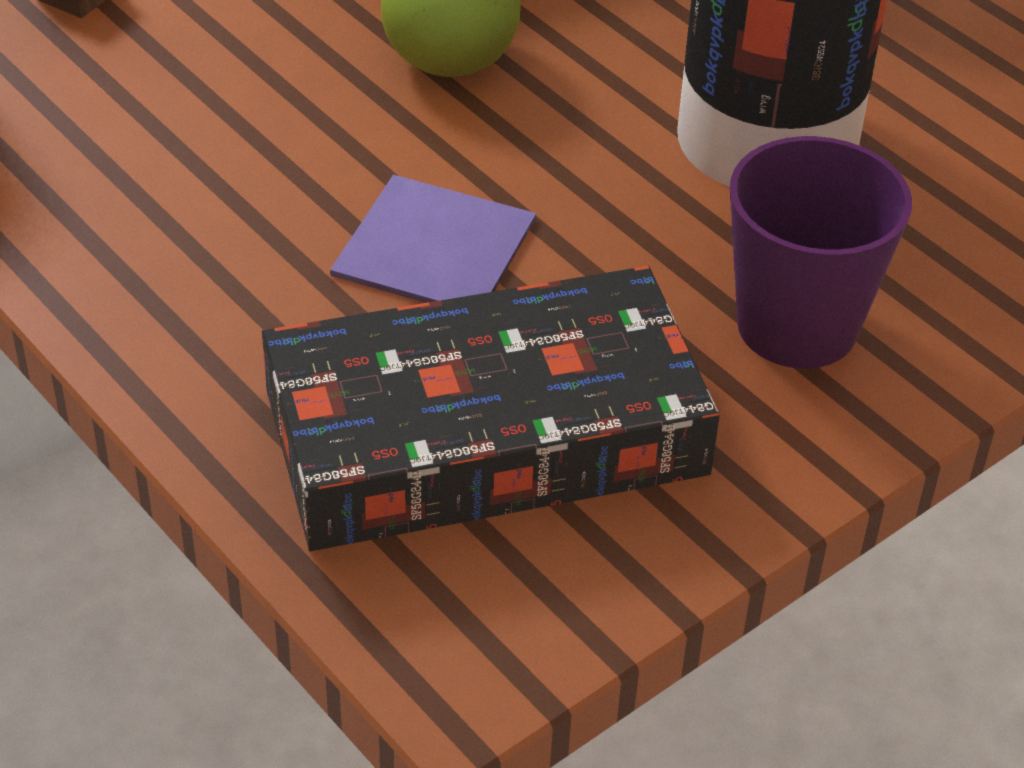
How far apart, point to point, are the tile at pixel (432, 243) and the box at pixel (485, 406) (meters)? No need to be exact.
0.14 m

How far apart, point to point, are the cup at pixel (819, 211) and point (182, 470) (meters)? No need to be exact.
0.30 m

How far apart, point to point, are point (983, 477) and point (637, 274) (meters)? No need to be exact.
1.30 m

How far apart, point to point, are point (592, 395) and point (769, 185) (meters)? No need to be exact.
0.13 m

